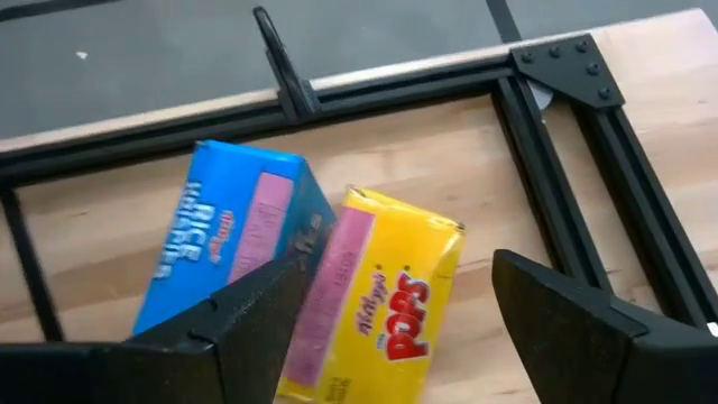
**Question:** How far away does pixel (371, 288) sit from the point where this was shot, in inches?
**Answer:** About 4.8 inches from the camera.

**Question:** Say how much deeper pixel (135, 57) sits than pixel (537, 116). Give it in inches.
**Answer:** That's about 45.1 inches.

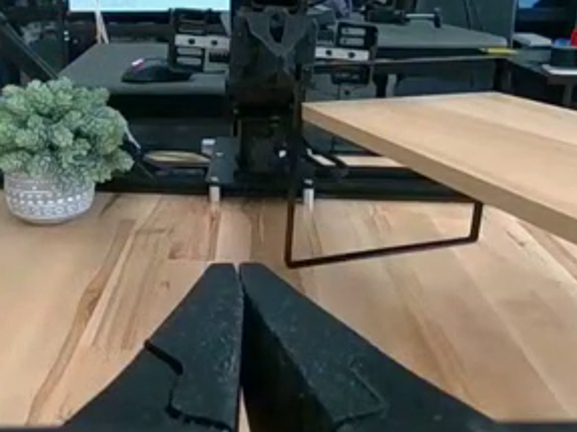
**Question:** How far away does pixel (194, 342) sit from the point where this was shot, in inches?
**Answer:** About 3.0 inches from the camera.

**Question:** Say how much deeper pixel (447, 376) sits than pixel (272, 406). Give it in inches.
**Answer:** That's about 14.6 inches.

